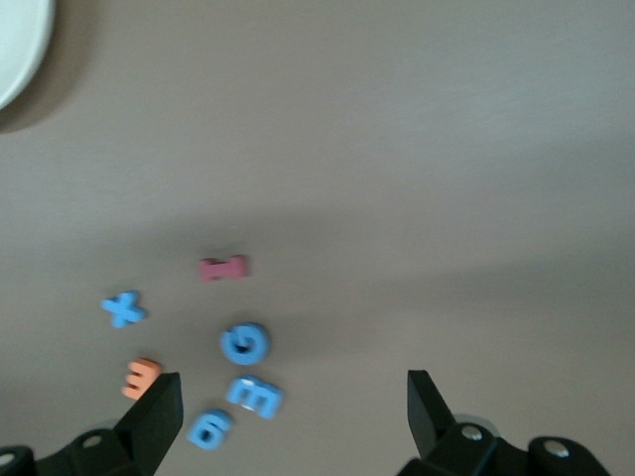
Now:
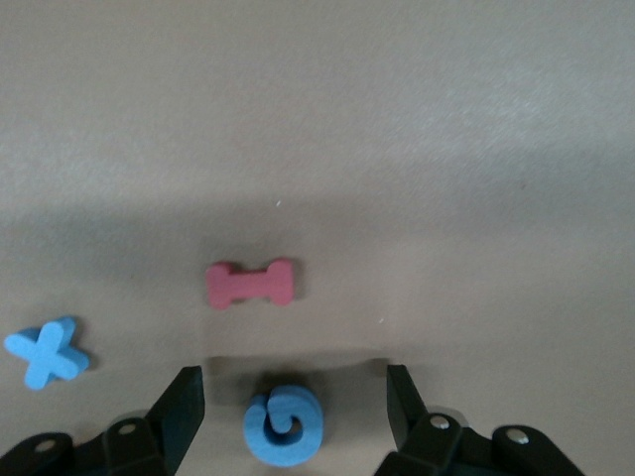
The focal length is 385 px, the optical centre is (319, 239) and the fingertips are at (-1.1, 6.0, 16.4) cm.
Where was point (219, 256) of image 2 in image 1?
[206, 255]
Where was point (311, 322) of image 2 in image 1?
[256, 288]
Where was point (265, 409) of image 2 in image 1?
[233, 334]
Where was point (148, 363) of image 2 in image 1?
[174, 314]
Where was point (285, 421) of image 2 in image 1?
[245, 341]
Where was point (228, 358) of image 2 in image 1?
[214, 307]
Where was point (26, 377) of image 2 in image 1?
[113, 321]
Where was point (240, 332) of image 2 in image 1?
[219, 294]
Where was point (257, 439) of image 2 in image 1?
[230, 350]
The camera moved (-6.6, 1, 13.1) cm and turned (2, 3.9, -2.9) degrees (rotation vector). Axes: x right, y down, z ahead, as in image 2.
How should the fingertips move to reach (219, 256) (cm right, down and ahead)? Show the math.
Same point in image 1: (206, 255)
Lens distortion: small
Without the rotation = (206, 255) rotated by (-2, -3.9, 2.9) degrees = (176, 262)
Disparity in x = 176 - 219 = -43 px
Pixels from centre = 176 - 319 = -143 px
Depth = (focal length * move right - pixels from centre * move ahead) / disparity = (385 * (-6.6) - (-143) * 13.1) / (-43) = (-2541 - (-1873.3)) / (-43) = -667.7 / (-43) = 15.5 cm
Right of the camera = (x - centre x) * depth / focal length = (219 - 319) * 15.5 / 385 = -4.0 cm
Down from the camera = (y - centre y) * depth / focal length = (256 - 239) * 15.5 / 385 = 0.7 cm
Offset = (right, down, depth) - fingertips = (-4.0, 0.7, 15.5) - (-1.1, 6.0, 16.4) = (-2.9, -5.3, -0.9) cm
Is that point where the fingertips would close? no
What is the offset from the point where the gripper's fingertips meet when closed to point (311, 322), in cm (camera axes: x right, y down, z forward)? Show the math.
Same point in image 1: (256, 288)
Lens distortion: small
Without the rotation = (256, 288) rotated by (-2, -3.9, 2.9) degrees = (226, 299)
Disparity in x = 226 - 311 = -85 px
Pixels from centre = 226 - 319 = -93 px
Depth = (focal length * move right - pixels from centre * move ahead) / disparity = (385 * (-6.6) - (-93) * 13.1) / (-85) = (-2541 - (-1218.3)) / (-85) = -1322.7 / (-85) = 15.6 cm
Right of the camera = (x - centre x) * depth / focal length = (311 - 319) * 15.6 / 385 = -0.3 cm
Down from the camera = (y - centre y) * depth / focal length = (322 - 239) * 15.6 / 385 = 3.4 cm
Offset = (right, down, depth) - fingertips = (-0.3, 3.4, 15.6) - (-1.1, 6.0, 16.4) = (0.8, -2.6, -0.8) cm
Is that point where the fingertips would close? no
